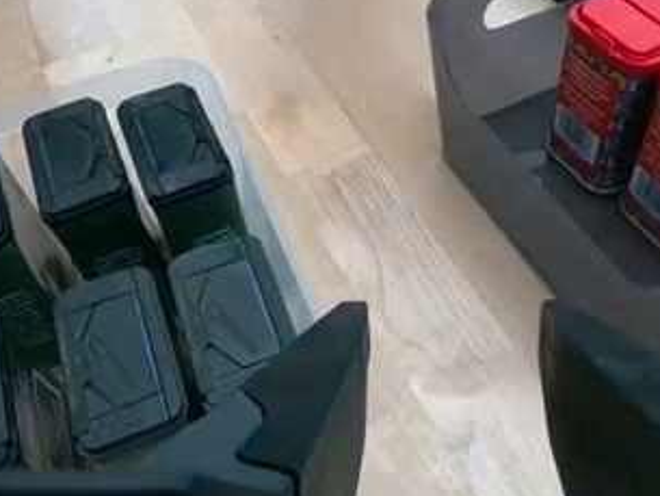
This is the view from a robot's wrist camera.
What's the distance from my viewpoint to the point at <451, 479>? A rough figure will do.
approximately 0.26 metres
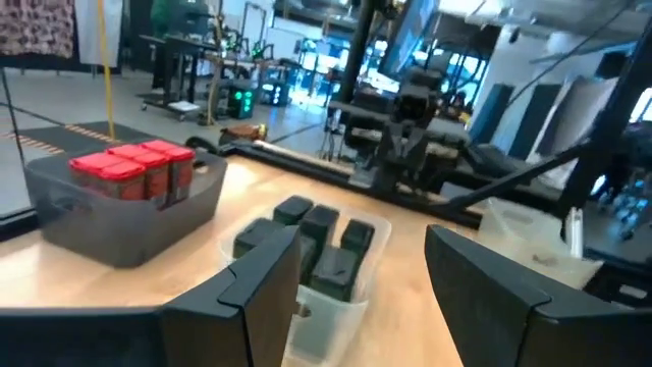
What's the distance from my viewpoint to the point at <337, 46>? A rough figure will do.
approximately 4.68 metres
